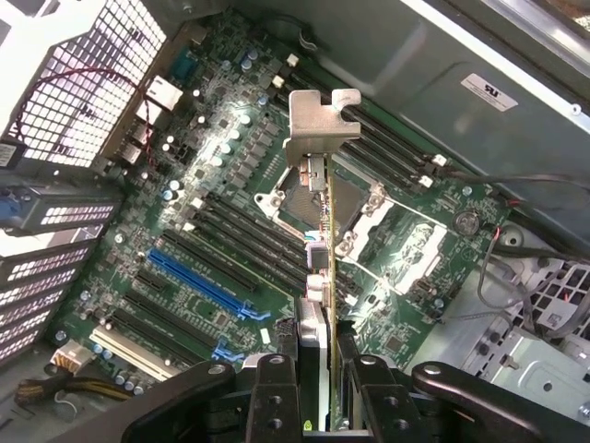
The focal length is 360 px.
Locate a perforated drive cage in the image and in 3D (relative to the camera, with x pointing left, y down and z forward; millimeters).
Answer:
[74,64], at (118, -87, 193)

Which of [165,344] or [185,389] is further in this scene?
[165,344]

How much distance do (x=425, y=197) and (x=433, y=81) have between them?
111mm

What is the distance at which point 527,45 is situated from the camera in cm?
15.7

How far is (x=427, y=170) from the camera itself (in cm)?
29.1

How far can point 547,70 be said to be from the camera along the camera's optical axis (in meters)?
0.159

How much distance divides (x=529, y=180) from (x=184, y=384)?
0.239 metres

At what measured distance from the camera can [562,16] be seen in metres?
0.330

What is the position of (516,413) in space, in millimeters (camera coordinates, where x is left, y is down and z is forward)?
(-52, 44, 84)

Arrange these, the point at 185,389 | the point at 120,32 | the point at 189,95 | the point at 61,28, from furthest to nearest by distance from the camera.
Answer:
the point at 189,95, the point at 120,32, the point at 61,28, the point at 185,389

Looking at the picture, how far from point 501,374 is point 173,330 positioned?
25.4 centimetres

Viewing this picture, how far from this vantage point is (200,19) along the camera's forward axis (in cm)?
27.6

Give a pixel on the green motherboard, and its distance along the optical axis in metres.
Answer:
[184,211], 0.305 metres

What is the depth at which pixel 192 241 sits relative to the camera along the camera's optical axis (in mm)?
308

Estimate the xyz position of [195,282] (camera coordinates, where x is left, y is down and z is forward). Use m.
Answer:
(0.083, 0.048, 0.306)

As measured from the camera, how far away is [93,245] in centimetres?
29.9

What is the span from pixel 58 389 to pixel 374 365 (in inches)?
10.08

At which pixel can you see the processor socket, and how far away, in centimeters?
(369,217), 30.4 centimeters

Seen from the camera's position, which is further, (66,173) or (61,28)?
(66,173)

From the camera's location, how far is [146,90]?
0.886ft

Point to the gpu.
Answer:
(318, 231)
